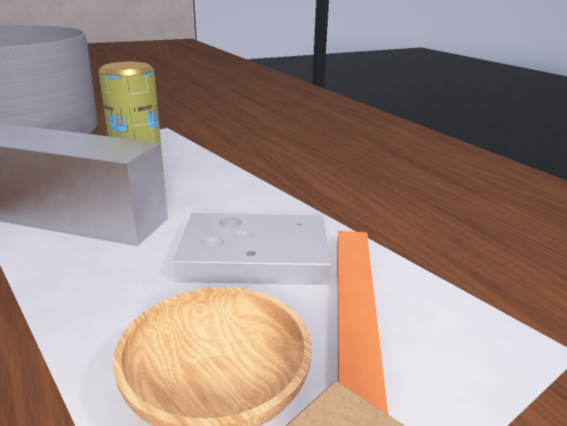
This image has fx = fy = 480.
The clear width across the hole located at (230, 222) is 0.8 in.
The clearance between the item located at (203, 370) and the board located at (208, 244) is 2.0 in.
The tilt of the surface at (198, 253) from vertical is 90°.
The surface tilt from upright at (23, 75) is 1°.
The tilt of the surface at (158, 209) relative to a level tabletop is 90°.
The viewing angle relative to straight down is 63°.
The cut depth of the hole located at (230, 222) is 0.3 in.
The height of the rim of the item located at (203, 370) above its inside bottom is 1.2 in.
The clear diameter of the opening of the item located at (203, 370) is 4.0 in.
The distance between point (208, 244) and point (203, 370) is 5.2 in.
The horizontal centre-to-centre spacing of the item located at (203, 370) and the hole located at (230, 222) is 6.7 in.
